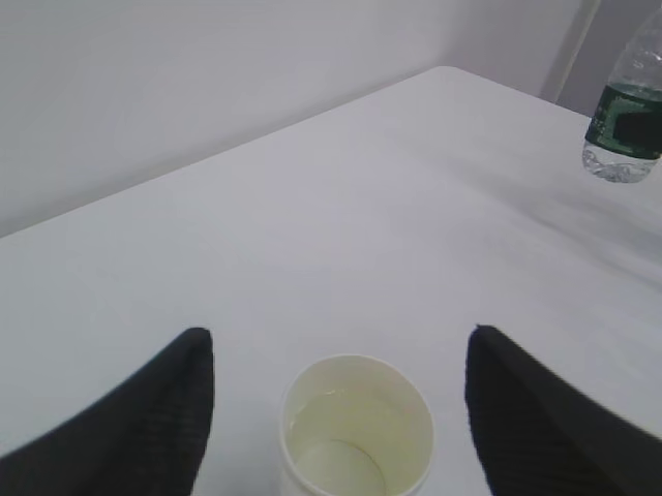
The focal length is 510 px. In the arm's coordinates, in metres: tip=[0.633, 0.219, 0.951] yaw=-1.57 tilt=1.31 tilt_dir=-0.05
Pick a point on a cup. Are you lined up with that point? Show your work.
Cup: at (357, 429)
Spot straight below the gripper: below the image
Error right in the image ~ 0.037 m
Error up in the image ~ 0.084 m
Image right, in the arm's axes = (cos(yaw), sin(yaw)) = (cos(-1.57), sin(-1.57)) = (0.001, -1.000)
Image up, in the arm's axes = (-sin(yaw), cos(yaw)) = (1.000, 0.001)
Move = error right * image right + error up * image up = 0.037 * (0.001, -1.000) + 0.084 * (1.000, 0.001) = (0.084, -0.037) m
Goal = tip + move = (0.633, 0.219) + (0.084, -0.037) = (0.717, 0.182) m
Length of the move = sqrt(0.084**2 + (-0.037)**2) = 0.092 m
Lined up (within 0.02 m)? 0.092 >= 0.02, so no
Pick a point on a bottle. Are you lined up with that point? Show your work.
Bottle: at (624, 136)
Spot straight below the gripper: below the image
Error right in the image ~ 0.262 m
Error up in the image ~ 0.328 m
Image right, in the arm's axes = (cos(yaw), sin(yaw)) = (cos(-1.57), sin(-1.57)) = (0.001, -1.000)
Image up, in the arm's axes = (-sin(yaw), cos(yaw)) = (1.000, 0.001)
Move = error right * image right + error up * image up = 0.262 * (0.001, -1.000) + 0.328 * (1.000, 0.001) = (0.328, -0.262) m
Goal = tip + move = (0.633, 0.219) + (0.328, -0.262) = (0.961, -0.043) m
Length of the move = sqrt(0.328**2 + (-0.262)**2) = 0.420 m
Lined up (within 0.02 m)? 0.420 >= 0.02, so no
